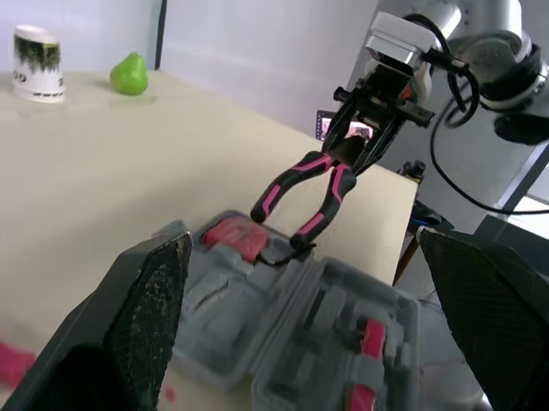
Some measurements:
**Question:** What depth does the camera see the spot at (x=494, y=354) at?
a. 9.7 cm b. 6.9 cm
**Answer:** b. 6.9 cm

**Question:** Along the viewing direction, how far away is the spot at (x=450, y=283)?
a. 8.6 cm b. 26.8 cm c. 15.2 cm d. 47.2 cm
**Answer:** a. 8.6 cm

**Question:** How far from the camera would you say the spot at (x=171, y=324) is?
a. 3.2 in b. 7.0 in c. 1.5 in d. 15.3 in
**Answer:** a. 3.2 in

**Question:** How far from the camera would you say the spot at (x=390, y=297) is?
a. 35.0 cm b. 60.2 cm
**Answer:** a. 35.0 cm

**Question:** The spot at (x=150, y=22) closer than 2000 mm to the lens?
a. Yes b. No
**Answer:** a. Yes

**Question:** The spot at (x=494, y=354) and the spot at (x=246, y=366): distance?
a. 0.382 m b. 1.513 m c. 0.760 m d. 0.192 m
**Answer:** d. 0.192 m

